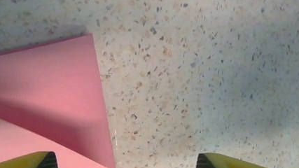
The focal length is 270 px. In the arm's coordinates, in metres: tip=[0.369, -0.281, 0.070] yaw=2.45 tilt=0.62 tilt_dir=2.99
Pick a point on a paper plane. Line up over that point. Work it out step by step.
Paper plane: at (31, 101)
Going straight down, the gripper lands at: (68, 115)
Gap right in the image ≈ -0.018 m
Gap up in the image ≈ 0.011 m
Image right, in the arm's axes = (cos(yaw), sin(yaw)) = (cos(2.45), sin(2.45)) = (-0.770, 0.638)
Image up, in the arm's axes = (-sin(yaw), cos(yaw)) = (-0.638, -0.770)
Move = gap right × image right + gap up × image up = -0.018 × (-0.770, 0.638) + 0.011 × (-0.638, -0.770) = (0.007, -0.020) m
New position = tip + move = (0.369, -0.281) + (0.007, -0.020) = (0.376, -0.301) m
Length of the move = √(0.007² + (-0.020)²) = 0.021 m
Lined up before the move (within 0.02 m)? 0.021 ≥ 0.02, so no
